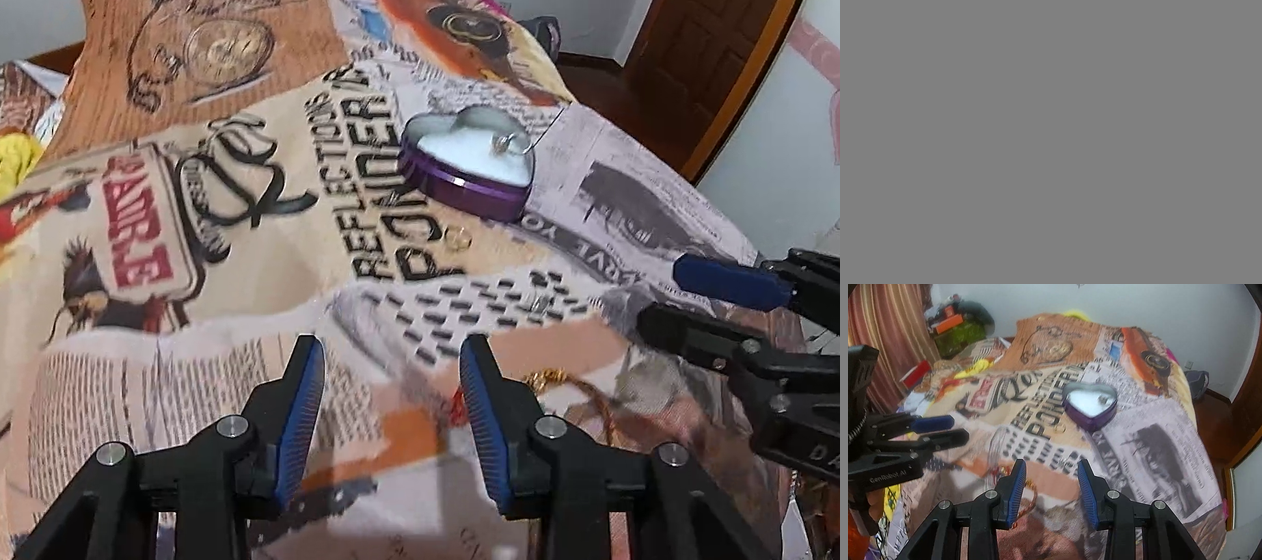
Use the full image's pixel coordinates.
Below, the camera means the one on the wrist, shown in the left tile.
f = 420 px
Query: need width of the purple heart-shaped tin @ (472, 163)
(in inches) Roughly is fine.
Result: ~4 in
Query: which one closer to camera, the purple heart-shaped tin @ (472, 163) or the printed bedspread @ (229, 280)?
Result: the printed bedspread
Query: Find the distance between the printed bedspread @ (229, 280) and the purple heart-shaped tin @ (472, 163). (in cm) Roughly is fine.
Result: ~18 cm
